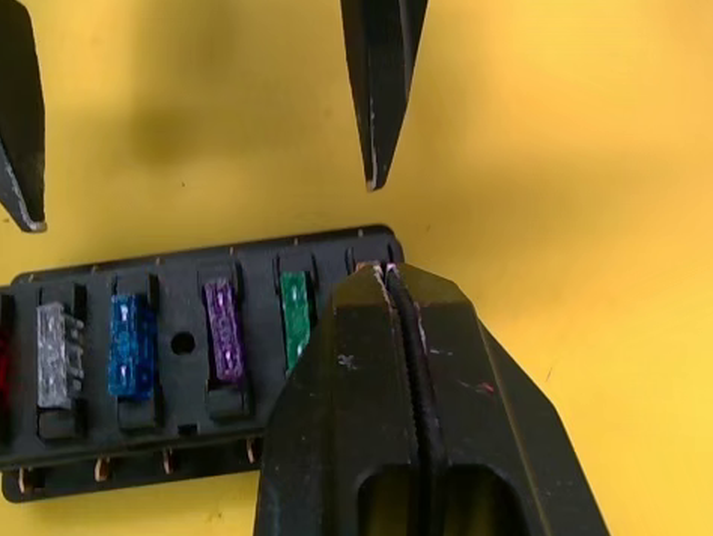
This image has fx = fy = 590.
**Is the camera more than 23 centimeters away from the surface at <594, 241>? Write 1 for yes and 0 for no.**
0

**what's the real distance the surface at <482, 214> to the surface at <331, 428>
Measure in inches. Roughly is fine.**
4 inches.

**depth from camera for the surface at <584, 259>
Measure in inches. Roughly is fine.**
6 inches.

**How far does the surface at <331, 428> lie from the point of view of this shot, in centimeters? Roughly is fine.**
6 centimeters.

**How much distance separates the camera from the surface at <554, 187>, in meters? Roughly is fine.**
0.15 meters.

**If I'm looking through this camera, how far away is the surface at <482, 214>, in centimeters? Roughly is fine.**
15 centimeters.

